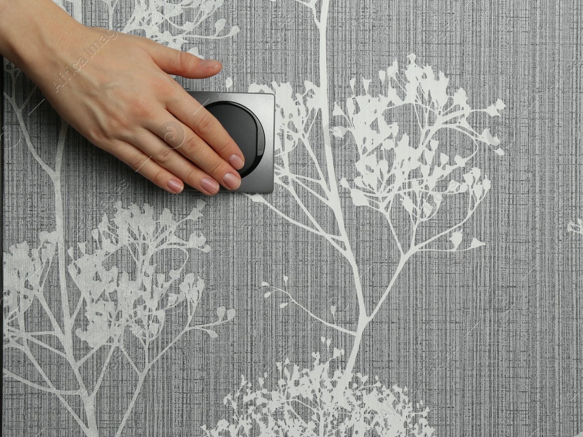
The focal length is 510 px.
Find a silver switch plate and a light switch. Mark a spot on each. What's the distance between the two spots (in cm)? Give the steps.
Silver switch plate: at (268, 125), depth ≈ 40.1 cm
Light switch: at (247, 133), depth ≈ 39.6 cm
Difference across the image ≈ 1.7 cm
Depth difference = 40.1 − 39.6 = 0.5 cm
Straight-line distance = √(difference across the image² + depth difference²) = √(1.7² + 0.5²) = 1.8 cm
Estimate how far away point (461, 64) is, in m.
0.419
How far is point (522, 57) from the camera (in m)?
0.421
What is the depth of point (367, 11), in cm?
41.6
